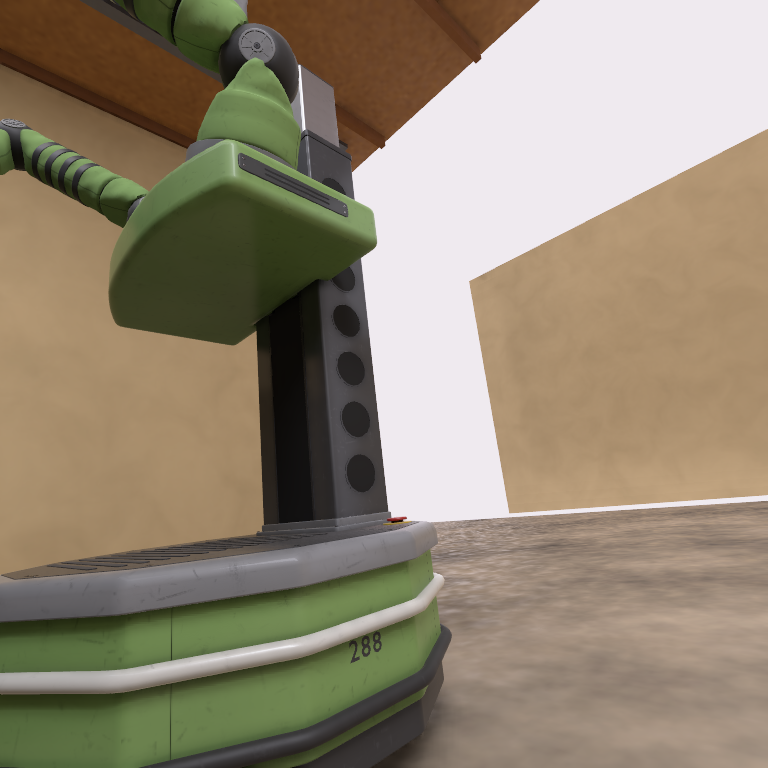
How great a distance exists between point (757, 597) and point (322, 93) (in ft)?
4.956

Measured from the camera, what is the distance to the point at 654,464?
4733 mm

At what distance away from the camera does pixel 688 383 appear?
4.588 m

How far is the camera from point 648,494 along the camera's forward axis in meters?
4.744

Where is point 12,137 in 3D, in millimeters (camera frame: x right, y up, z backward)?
(-837, 555, -1006)

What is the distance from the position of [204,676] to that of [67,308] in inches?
120.82

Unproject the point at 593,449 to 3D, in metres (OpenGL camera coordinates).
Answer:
(2.439, -0.763, -5.197)

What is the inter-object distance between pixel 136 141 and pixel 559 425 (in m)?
5.145

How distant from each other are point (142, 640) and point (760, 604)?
1195mm

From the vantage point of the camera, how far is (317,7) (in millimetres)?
2846

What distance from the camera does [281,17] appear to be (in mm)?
2880

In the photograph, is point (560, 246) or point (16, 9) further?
point (560, 246)

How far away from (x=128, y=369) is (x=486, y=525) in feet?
10.659

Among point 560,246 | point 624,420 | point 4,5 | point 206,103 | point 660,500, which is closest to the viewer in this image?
point 4,5

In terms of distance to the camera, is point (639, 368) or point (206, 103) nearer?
point (206, 103)

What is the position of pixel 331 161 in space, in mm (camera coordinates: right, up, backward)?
(-111, 471, -945)

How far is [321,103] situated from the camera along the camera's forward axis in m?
0.999

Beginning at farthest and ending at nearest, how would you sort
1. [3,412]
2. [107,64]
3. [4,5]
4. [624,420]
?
[624,420]
[107,64]
[4,5]
[3,412]

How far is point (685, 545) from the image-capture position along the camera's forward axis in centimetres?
182.7

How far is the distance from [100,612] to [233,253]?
518 millimetres

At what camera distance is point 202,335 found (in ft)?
3.314

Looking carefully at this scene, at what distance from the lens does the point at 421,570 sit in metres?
0.623

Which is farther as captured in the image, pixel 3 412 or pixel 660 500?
pixel 660 500
